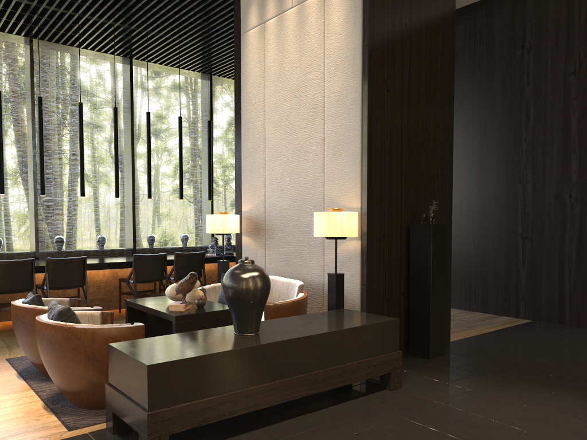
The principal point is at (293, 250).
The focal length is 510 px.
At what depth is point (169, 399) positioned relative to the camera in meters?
2.61

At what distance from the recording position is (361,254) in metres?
4.48

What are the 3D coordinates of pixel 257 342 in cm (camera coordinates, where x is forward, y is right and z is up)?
(300, -22, -55)

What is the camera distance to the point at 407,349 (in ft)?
15.8

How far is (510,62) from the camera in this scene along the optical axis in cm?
645

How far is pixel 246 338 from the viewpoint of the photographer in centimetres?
310

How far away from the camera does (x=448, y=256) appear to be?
5.15 m

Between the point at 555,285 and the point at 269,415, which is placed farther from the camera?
the point at 555,285

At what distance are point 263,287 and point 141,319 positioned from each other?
205cm

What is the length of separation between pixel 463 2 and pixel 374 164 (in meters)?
3.87

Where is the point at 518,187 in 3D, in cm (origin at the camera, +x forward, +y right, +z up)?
(643, 285, 80)

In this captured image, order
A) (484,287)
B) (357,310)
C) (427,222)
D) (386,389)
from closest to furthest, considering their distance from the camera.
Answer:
(386,389) → (357,310) → (427,222) → (484,287)

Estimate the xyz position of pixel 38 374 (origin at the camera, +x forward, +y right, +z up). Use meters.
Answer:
(4.12, -2.07, -1.01)

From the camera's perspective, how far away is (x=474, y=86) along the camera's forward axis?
6.85 metres

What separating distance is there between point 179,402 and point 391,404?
1486 millimetres

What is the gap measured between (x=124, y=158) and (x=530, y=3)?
21.2 ft

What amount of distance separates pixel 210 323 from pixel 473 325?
11.4 ft

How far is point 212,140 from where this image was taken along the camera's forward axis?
9394 mm

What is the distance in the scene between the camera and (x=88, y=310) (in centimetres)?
398

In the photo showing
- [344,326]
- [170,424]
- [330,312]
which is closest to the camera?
[170,424]

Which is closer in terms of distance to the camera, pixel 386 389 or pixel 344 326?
pixel 344 326

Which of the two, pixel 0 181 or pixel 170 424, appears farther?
pixel 0 181

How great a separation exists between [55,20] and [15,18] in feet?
1.63
